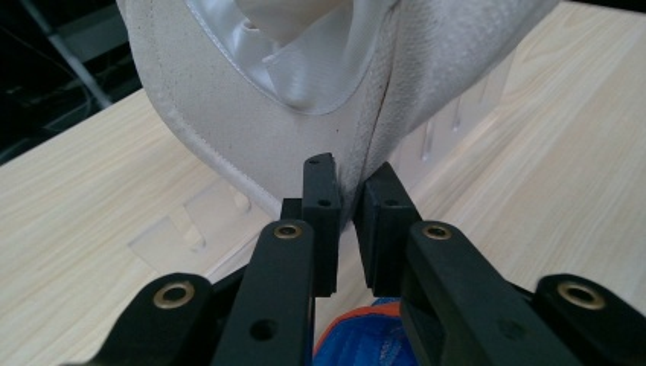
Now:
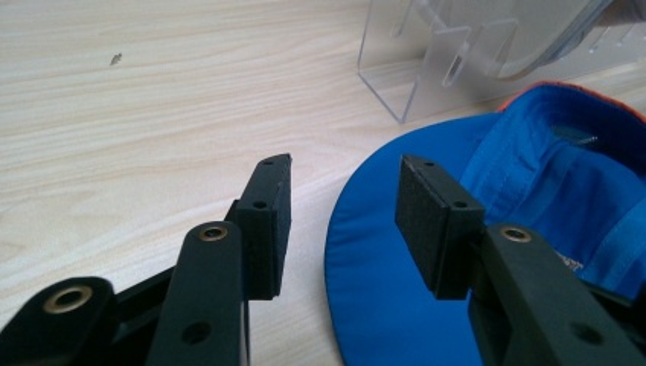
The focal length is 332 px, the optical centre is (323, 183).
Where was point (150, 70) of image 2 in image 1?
out of view
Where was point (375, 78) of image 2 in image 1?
hidden
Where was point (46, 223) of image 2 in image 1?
out of view
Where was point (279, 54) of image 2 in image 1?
[99, 304]
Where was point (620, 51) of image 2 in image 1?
[462, 125]
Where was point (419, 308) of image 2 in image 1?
out of view
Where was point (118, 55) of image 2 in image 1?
out of view
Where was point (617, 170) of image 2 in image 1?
out of view
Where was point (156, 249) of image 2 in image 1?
out of view
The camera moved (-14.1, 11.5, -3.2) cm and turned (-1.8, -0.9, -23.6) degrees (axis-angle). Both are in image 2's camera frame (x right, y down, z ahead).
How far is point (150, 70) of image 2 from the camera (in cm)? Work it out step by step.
In image 1: out of view, so can't triangulate
Depth by eye ≈ 24.1 cm
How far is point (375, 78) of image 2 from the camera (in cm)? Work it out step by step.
In image 1: hidden, so can't triangulate
Depth by eye ≈ 26.1 cm
